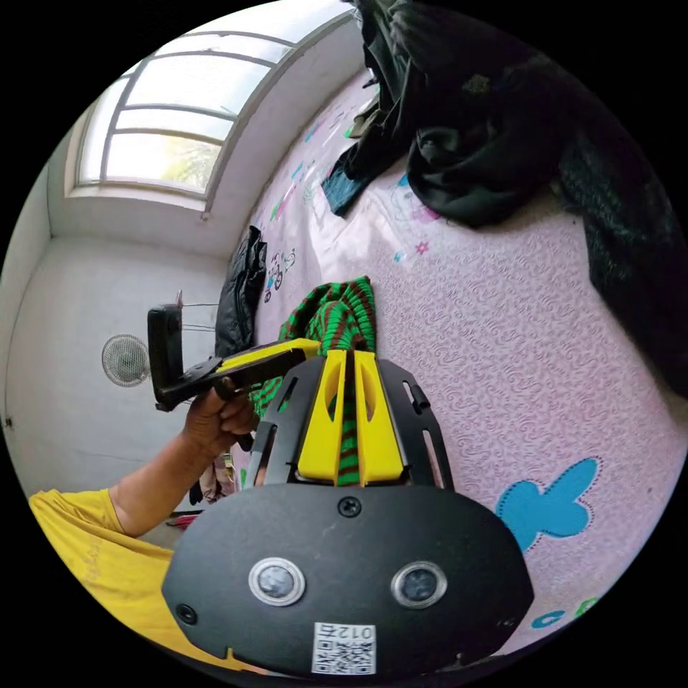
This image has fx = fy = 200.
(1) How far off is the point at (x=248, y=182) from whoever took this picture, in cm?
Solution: 113.6 centimetres
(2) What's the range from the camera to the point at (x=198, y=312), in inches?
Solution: 56.8 inches
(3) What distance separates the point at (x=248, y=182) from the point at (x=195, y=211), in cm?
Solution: 52.1 centimetres
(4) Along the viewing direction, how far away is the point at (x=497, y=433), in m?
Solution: 0.109 metres
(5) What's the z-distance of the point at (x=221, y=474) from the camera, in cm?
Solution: 77.0 centimetres
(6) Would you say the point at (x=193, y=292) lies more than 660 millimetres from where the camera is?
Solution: yep
